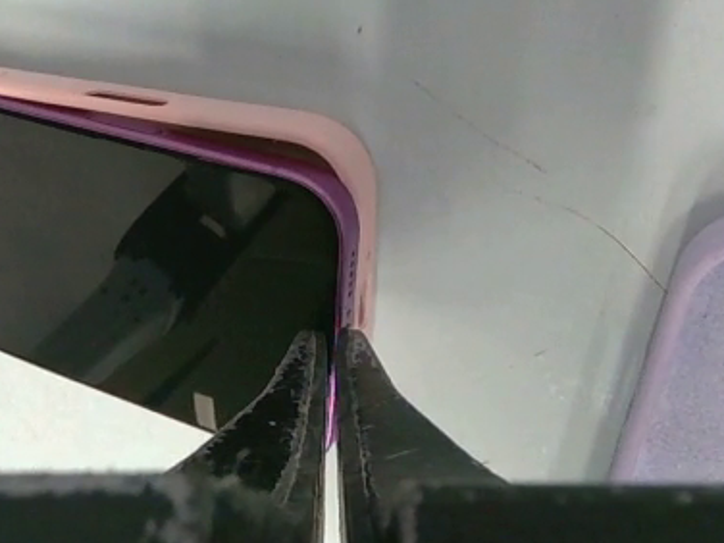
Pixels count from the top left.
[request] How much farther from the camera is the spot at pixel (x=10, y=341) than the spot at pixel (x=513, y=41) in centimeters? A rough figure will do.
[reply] ~7 cm
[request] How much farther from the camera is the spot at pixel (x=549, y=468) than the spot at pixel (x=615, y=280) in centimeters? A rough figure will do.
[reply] ~3 cm
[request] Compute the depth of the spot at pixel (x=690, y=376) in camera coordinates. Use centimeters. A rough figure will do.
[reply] ~14 cm
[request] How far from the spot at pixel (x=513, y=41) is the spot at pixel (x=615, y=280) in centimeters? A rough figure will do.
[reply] ~5 cm
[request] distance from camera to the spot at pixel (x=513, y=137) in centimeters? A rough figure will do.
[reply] ~13 cm
